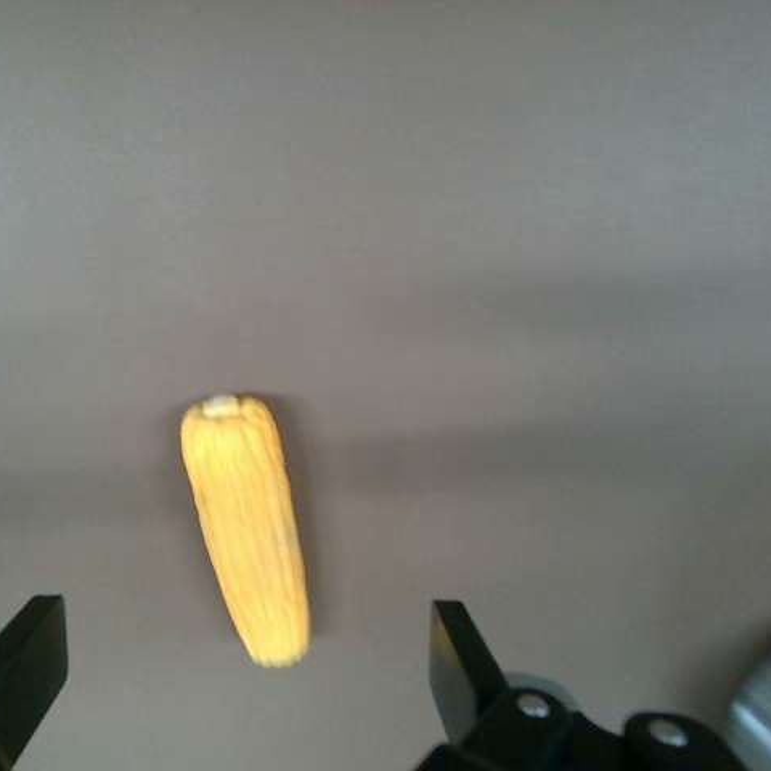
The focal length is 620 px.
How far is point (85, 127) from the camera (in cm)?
31.3
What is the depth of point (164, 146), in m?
0.314
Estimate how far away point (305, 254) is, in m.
0.325
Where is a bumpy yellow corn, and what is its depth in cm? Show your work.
Position in the image: (228, 432)
Opposite edges: (206, 540), (295, 522)
Apparent span = sqrt((295 - 206)**2 + (540 - 522)**2) = 91 px
True span ~ 4.7 cm
Distance from the camera = focal length * true span / apparent span = 620 * 4.7 / 91 = 32.0 cm
